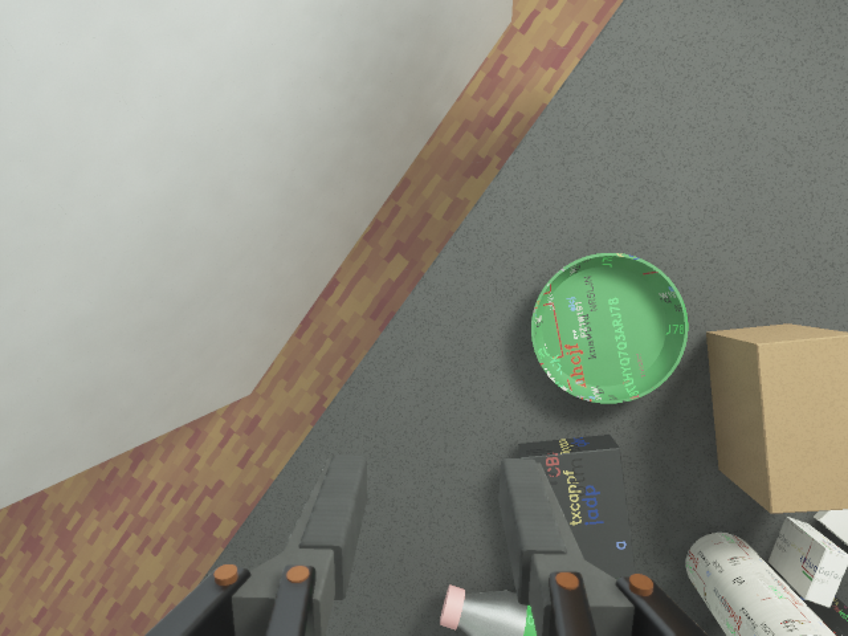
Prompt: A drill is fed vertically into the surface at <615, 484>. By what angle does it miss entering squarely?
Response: Around 0 degrees.

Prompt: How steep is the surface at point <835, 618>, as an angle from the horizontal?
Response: Around 90 degrees.

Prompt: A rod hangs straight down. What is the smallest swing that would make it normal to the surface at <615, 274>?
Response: Around 1 degree.

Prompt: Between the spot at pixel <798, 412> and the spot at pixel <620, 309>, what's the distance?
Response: Around 13.4 cm.

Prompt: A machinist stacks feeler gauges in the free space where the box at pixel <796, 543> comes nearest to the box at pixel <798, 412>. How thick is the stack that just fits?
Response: Around 4.1 cm.

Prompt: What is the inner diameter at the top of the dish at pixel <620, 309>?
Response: Around 11.0 cm.

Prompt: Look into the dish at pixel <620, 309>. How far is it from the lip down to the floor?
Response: Around 1.8 cm.

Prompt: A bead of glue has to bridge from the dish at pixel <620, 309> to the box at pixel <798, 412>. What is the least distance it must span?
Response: Around 2.1 cm.

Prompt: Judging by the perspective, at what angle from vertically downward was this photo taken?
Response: Around 8 degrees.

